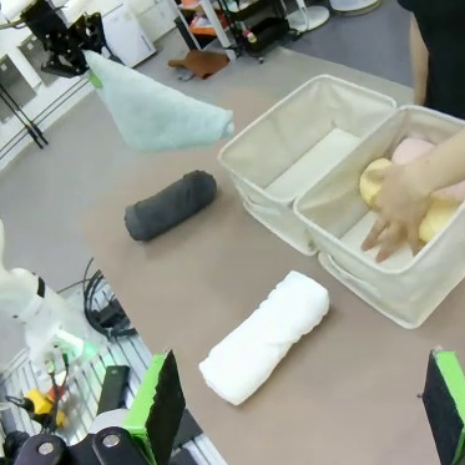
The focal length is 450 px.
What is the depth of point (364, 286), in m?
0.633
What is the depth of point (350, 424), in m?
0.585
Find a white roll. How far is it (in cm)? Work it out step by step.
Location: (238, 365)
Endpoints: (214, 389), (319, 284)
Size in the image = sqrt((319 - 214)^2 + (389 - 284)^2) = 148 px
True size ≈ 21.3 cm
Depth = focal length * true size / size in the image = 450 * 21.3 / 148 = 64.8 cm
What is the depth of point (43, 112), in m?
3.838
